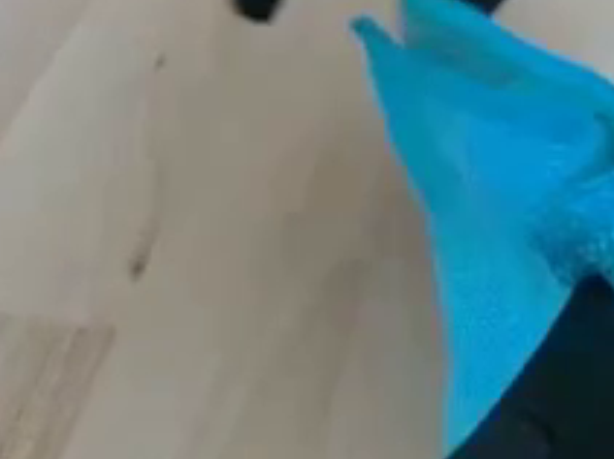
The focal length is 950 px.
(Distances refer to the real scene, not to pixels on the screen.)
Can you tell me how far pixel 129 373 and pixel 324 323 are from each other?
39mm

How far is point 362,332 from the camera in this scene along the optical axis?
20.5cm

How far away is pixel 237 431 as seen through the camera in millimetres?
193

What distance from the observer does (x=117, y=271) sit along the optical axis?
22.2 cm

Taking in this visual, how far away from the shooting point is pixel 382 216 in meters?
0.225

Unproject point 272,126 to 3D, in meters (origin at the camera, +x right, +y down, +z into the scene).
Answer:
(-0.008, -0.026, 0.247)

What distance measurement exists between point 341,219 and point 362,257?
1.3cm

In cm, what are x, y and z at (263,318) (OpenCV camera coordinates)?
(-0.8, 1.9, 21.0)

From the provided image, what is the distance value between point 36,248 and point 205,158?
42mm

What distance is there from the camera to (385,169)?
0.770ft

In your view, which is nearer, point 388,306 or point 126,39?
point 388,306

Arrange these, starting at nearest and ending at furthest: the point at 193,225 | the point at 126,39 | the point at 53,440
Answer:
the point at 53,440 < the point at 193,225 < the point at 126,39

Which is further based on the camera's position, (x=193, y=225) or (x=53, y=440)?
(x=193, y=225)

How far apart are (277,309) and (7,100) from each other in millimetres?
97

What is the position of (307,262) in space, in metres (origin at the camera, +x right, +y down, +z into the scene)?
(0.001, 0.007, 0.219)

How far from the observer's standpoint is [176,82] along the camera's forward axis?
26.0cm

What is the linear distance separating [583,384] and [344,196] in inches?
6.16

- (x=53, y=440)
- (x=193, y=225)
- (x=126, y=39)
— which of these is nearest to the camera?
(x=53, y=440)

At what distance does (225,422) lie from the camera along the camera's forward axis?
195 millimetres

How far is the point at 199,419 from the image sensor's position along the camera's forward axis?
196 millimetres

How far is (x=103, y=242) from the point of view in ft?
0.747

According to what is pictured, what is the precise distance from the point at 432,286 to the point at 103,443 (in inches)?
2.85
